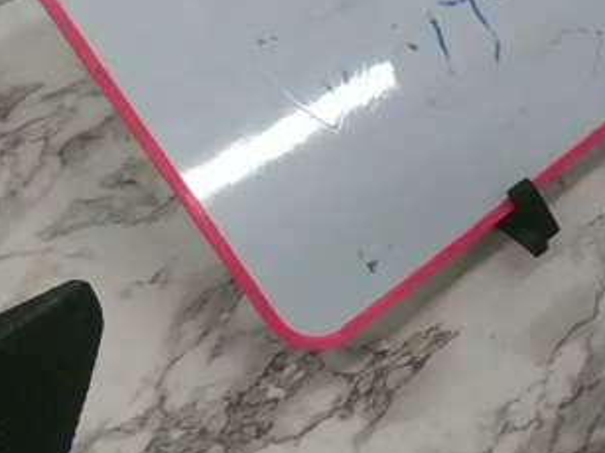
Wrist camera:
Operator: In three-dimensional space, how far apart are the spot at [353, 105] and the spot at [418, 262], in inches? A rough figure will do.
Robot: About 3 in.
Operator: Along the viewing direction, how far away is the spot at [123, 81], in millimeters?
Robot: Somewhere near 367 mm.
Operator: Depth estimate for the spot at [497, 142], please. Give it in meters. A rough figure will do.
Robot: 0.40 m from the camera.
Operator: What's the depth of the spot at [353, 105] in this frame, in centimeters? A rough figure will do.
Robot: 39 cm.
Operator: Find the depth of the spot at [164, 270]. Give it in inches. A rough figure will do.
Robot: 18 in, roughly.
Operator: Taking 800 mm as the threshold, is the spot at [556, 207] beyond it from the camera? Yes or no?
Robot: No
